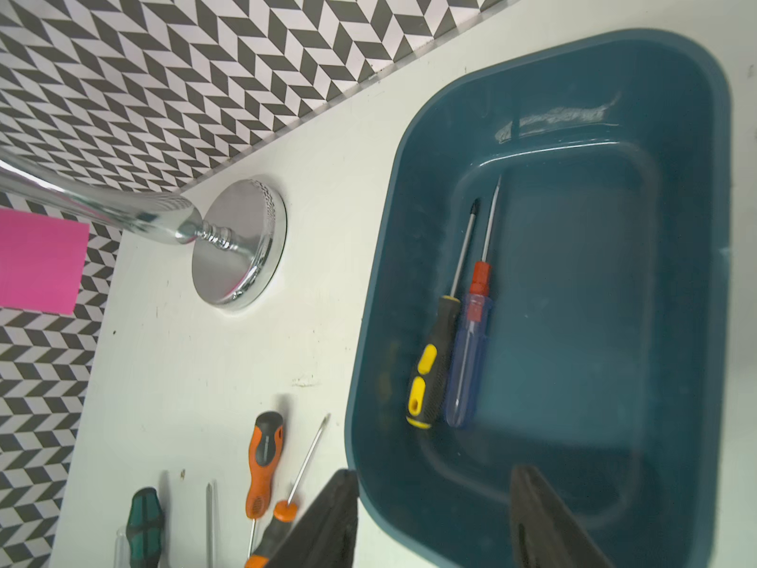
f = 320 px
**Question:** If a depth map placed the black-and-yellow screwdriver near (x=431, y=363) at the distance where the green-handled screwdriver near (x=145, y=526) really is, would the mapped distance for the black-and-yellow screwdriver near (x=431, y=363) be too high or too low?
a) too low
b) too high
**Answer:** b

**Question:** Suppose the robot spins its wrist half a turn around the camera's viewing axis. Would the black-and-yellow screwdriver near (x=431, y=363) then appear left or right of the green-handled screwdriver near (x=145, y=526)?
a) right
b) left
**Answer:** b

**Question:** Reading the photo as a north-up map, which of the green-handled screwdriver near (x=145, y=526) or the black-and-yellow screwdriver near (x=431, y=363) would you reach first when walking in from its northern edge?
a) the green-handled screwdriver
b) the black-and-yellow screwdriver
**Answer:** b

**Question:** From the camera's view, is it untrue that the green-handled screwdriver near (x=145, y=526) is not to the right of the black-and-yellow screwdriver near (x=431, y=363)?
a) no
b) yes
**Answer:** a

